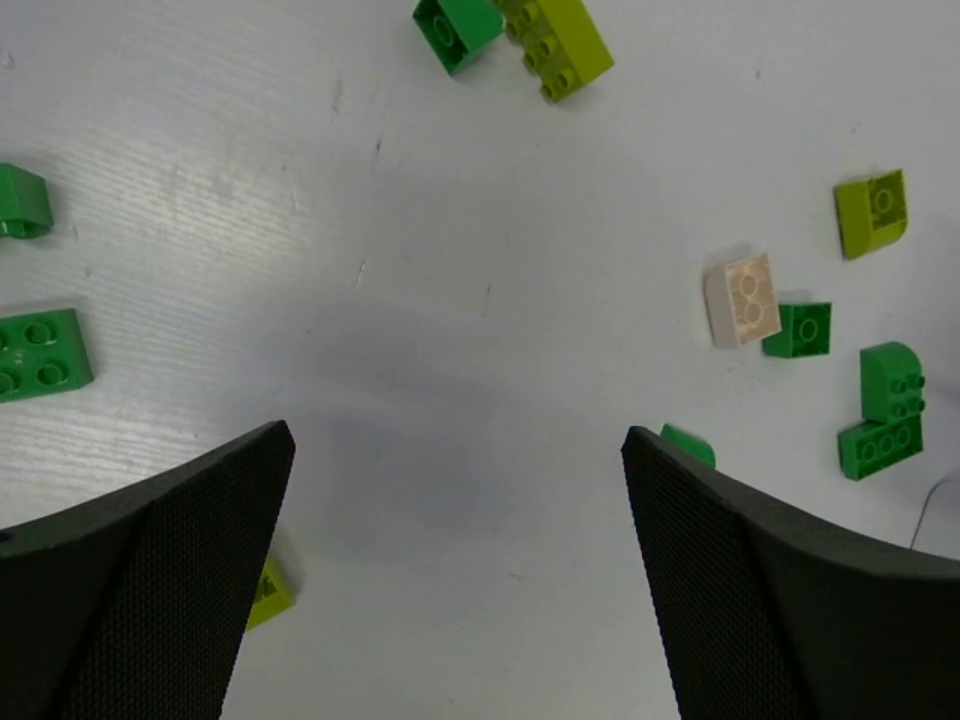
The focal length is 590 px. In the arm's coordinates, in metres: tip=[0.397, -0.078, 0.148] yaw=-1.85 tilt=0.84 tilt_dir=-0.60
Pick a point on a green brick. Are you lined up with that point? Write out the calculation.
Green brick: at (45, 360)
Going straight down, the gripper lands at: (370, 372)
Gap right in the image ≈ -0.127 m
Gap up in the image ≈ 0.009 m
Image right, in the arm's axes = (cos(yaw), sin(yaw)) = (cos(-1.85), sin(-1.85)) = (-0.276, -0.961)
Image up, in the arm's axes = (-sin(yaw), cos(yaw)) = (0.961, -0.276)
Move = gap right × image right + gap up × image up = -0.127 × (-0.276, -0.961) + 0.009 × (0.961, -0.276) = (0.044, 0.120) m
New position = tip + move = (0.397, -0.078) + (0.044, 0.120) = (0.441, 0.042) m
Length of the move = √(0.044² + 0.120²) = 0.128 m
Lined up (within 0.02 m)? 0.128 ≥ 0.02, so no
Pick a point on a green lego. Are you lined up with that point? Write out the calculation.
Green lego: at (872, 206)
Going straight down, the gripper lands at: (370, 372)
Gap right in the image ≈ 0.295 m
Gap up in the image ≈ 0.095 m
Image right, in the arm's axes = (cos(yaw), sin(yaw)) = (cos(-1.85), sin(-1.85)) = (-0.276, -0.961)
Image up, in the arm's axes = (-sin(yaw), cos(yaw)) = (0.961, -0.276)
Move = gap right × image right + gap up × image up = 0.295 × (-0.276, -0.961) + 0.095 × (0.961, -0.276) = (0.010, -0.310) m
New position = tip + move = (0.397, -0.078) + (0.010, -0.310) = (0.407, -0.388) m
Length of the move = √(0.010² + (-0.310)²) = 0.310 m
Lined up (within 0.02 m)? 0.310 ≥ 0.02, so no
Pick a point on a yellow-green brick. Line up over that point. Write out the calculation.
Yellow-green brick: at (564, 48)
Going straight down, the gripper lands at: (370, 372)
Gap right in the image ≈ 0.080 m
Gap up in the image ≈ 0.146 m
Image right, in the arm's axes = (cos(yaw), sin(yaw)) = (cos(-1.85), sin(-1.85)) = (-0.276, -0.961)
Image up, in the arm's axes = (-sin(yaw), cos(yaw)) = (0.961, -0.276)
Move = gap right × image right + gap up × image up = 0.080 × (-0.276, -0.961) + 0.146 × (0.961, -0.276) = (0.118, -0.117) m
New position = tip + move = (0.397, -0.078) + (0.118, -0.117) = (0.515, -0.195) m
Length of the move = √(0.118² + (-0.117)²) = 0.166 m
Lined up before moving (within 0.02 m)? 0.166 ≥ 0.02, so no
